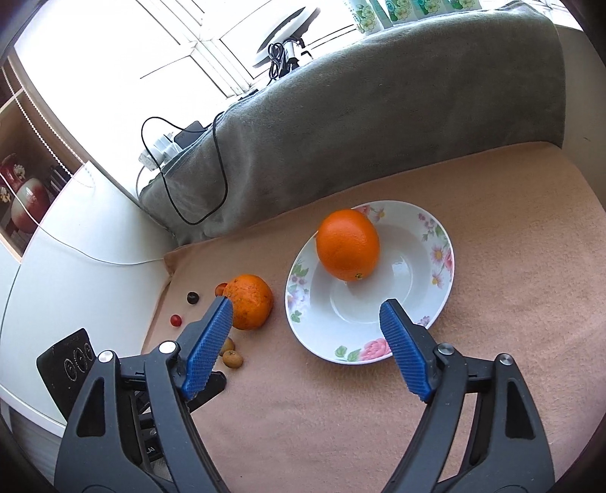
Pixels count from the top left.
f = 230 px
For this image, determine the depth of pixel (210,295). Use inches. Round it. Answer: About 16 inches
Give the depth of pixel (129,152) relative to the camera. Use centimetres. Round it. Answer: About 47 centimetres
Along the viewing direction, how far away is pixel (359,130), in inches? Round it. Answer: About 10 inches
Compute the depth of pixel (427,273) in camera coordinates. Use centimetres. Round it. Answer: About 19 centimetres
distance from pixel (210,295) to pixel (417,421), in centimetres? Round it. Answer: About 38 centimetres
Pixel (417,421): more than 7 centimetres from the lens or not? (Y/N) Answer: Y
